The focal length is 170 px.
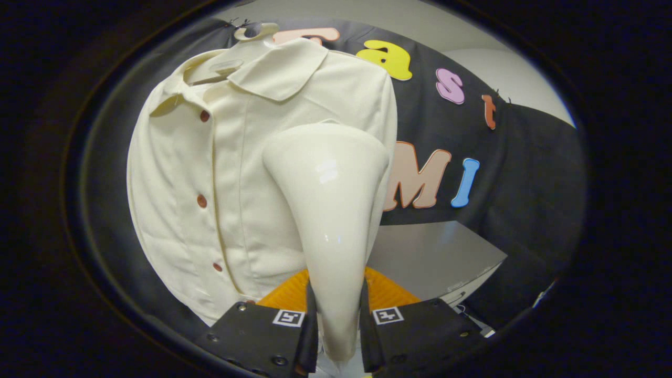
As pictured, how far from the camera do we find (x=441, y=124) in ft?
1.752

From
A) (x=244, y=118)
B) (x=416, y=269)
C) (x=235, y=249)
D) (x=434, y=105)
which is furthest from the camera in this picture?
(x=434, y=105)

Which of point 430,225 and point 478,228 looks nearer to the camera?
point 430,225

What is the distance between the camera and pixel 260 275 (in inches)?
6.29

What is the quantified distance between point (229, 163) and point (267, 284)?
167 mm

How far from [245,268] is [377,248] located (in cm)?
30.6

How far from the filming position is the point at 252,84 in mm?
111

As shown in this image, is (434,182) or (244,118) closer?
(244,118)

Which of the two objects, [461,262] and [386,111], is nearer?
[386,111]

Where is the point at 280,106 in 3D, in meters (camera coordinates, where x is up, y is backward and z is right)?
(0.093, -0.130, -0.056)

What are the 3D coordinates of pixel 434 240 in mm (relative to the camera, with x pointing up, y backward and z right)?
(-159, -424, 276)

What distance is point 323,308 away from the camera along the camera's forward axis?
89 mm

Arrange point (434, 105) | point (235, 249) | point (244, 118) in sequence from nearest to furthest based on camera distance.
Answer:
1. point (244, 118)
2. point (235, 249)
3. point (434, 105)

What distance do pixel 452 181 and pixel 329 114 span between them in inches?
27.92

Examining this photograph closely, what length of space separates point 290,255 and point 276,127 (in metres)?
0.149

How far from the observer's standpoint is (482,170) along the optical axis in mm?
656

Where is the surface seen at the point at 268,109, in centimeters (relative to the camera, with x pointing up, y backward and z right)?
(8.9, -12.7, -6.7)

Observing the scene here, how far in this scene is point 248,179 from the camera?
0.454ft

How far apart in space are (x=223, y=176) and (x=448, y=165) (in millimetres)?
742

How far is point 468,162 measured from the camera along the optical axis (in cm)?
61.7

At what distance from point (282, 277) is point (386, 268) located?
0.228 metres

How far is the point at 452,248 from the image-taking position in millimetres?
384

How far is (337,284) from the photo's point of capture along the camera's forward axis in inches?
3.62
